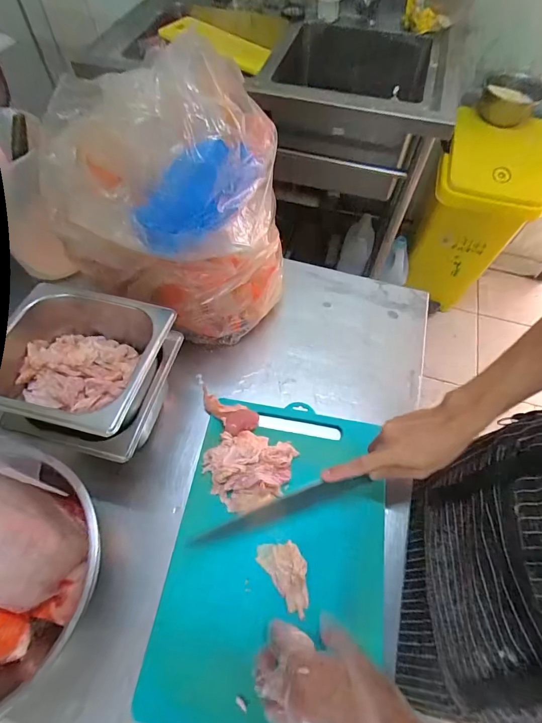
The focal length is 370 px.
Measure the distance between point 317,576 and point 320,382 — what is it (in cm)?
26.0

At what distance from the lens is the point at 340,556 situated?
1.456 ft

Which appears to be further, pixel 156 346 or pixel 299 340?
pixel 299 340

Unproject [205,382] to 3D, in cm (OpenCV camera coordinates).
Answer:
(-9.8, 3.2, 55.4)

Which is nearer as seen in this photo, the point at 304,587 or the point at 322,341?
the point at 304,587

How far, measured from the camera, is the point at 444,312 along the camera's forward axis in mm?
1621

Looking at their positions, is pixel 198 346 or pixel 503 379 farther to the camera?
pixel 198 346

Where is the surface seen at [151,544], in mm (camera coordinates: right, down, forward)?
(-153, 234, 470)

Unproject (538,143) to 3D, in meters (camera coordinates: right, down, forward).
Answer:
(0.945, -0.771, 1.298)

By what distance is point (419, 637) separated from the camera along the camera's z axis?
51.2 cm

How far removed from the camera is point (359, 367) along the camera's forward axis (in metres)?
0.584

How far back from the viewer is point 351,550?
447mm

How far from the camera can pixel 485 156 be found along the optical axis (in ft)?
4.220

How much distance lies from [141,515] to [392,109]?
100.3 cm

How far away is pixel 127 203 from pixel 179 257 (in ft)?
0.238

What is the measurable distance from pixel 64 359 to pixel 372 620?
44.3 centimetres

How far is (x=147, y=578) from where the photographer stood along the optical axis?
0.454 metres

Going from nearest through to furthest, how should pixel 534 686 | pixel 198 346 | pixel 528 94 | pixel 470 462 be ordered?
pixel 534 686 → pixel 470 462 → pixel 198 346 → pixel 528 94

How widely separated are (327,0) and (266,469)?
53.83 inches

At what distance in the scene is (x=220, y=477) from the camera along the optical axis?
463 millimetres

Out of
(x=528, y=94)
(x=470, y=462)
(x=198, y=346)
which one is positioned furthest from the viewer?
(x=528, y=94)

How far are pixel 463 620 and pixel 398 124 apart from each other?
100.3 centimetres

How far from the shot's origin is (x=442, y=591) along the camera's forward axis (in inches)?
18.55
